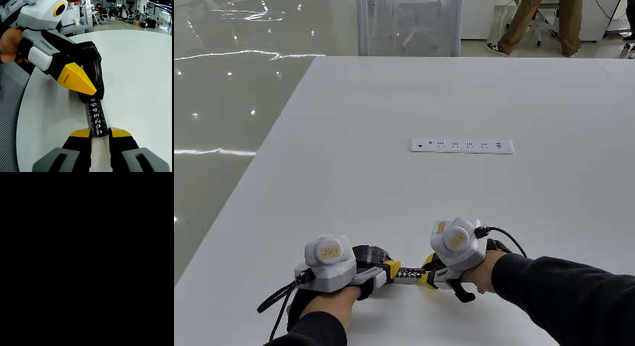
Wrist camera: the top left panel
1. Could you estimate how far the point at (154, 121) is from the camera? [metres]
0.107
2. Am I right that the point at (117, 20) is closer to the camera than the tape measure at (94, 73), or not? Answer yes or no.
no
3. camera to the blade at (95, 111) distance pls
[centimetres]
12.6
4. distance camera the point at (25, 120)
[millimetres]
155
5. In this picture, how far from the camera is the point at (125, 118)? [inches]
5.0
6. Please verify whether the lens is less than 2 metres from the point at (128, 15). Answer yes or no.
no
